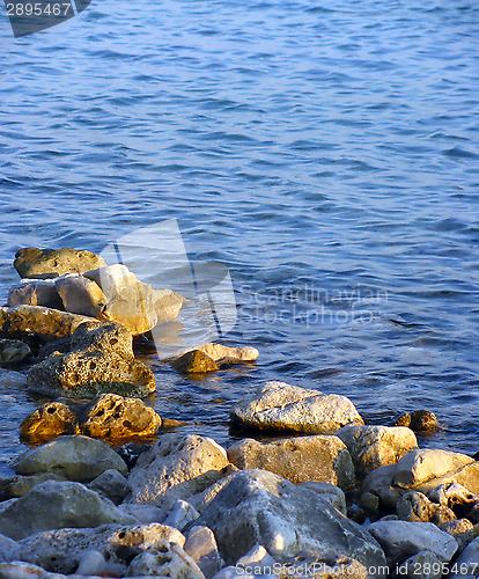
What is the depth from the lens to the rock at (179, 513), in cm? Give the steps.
Edges: (189, 503), (173, 527)
Real size across the view ≈ 13.8 cm
Apparent size = sqrt((189 - 173)^2 + (527 - 503)^2) = 29 px
Focal length ≈ 1510 px
Depth = focal length * real size / apparent size = 1510 * 13.8 / 29 = 718.6 cm
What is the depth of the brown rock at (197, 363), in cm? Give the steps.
Edges: (171, 365), (217, 365)
Real size across the view ≈ 36.5 cm
Apparent size = 217 - 171 = 46 px
Depth = focal length * real size / apparent size = 1510 * 36.5 / 46 = 1198.2 cm
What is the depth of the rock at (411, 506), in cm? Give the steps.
Edges: (396, 505), (431, 505)
Real size across the view ≈ 18.1 cm
Apparent size = 431 - 396 = 35 px
Depth = focal length * real size / apparent size = 1510 * 18.1 / 35 = 780.9 cm
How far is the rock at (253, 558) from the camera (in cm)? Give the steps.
Edges: (236, 561), (275, 561)
Real size across the view ≈ 15.9 cm
Apparent size = 275 - 236 = 39 px
Depth = focal length * real size / apparent size = 1510 * 15.9 / 39 = 615.6 cm
